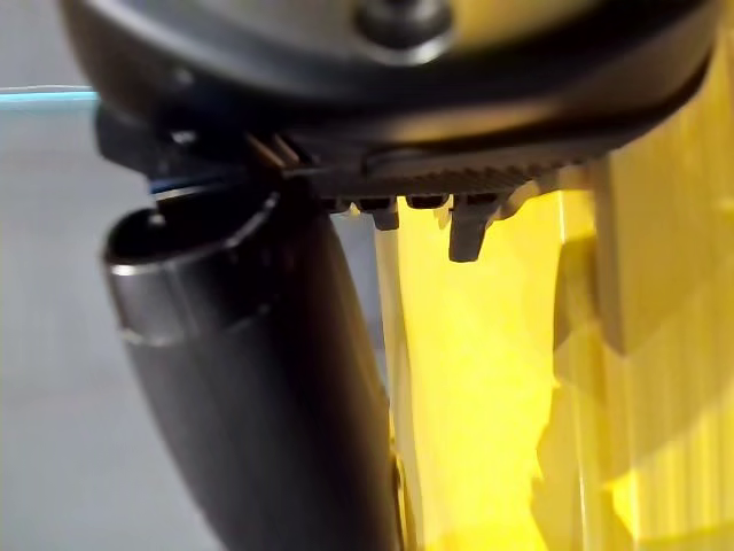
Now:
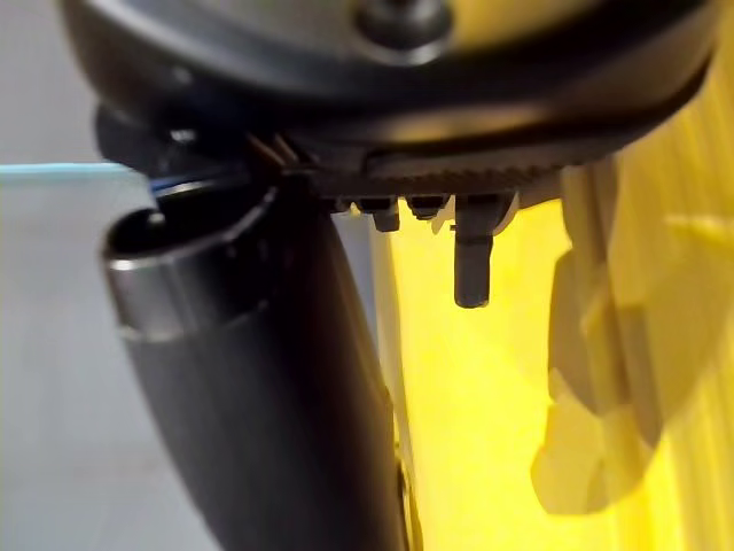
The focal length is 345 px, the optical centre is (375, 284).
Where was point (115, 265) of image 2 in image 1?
on the gripper
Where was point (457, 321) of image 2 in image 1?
hidden
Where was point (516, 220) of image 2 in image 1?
hidden
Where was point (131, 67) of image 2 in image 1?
on the gripper
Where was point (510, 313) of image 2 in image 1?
hidden
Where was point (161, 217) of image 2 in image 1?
on the gripper
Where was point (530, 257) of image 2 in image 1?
hidden
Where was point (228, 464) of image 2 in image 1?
on the gripper
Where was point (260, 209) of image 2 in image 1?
on the gripper
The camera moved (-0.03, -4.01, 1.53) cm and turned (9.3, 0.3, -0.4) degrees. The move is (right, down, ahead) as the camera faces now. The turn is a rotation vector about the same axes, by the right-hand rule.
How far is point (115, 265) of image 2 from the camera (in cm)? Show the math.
Match in image 1: it moves with the camera, so can't triangulate
Depth by eye ≈ 4.0 cm
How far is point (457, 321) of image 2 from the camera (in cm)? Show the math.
Match in image 1: hidden, so can't triangulate
Depth by eye ≈ 18.0 cm
